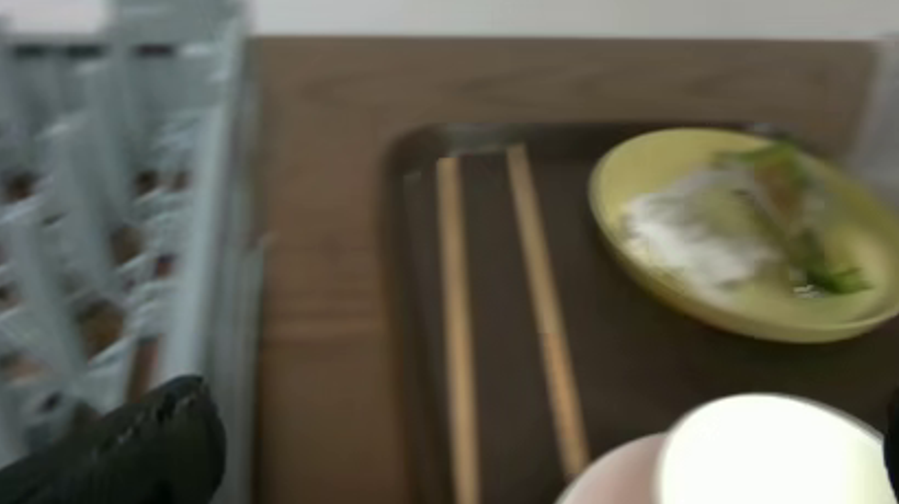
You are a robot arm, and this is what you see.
Question: What lateral offset separates the yellow plate seen at [663, 156] from the gripper's fingertips? Reply in plain English.
Answer: Should be 7.4cm to the right.

Question: How far off is the yellow plate seen at [663, 156] from whoever took this picture? Reply in plain English.
Answer: About 46.8cm.

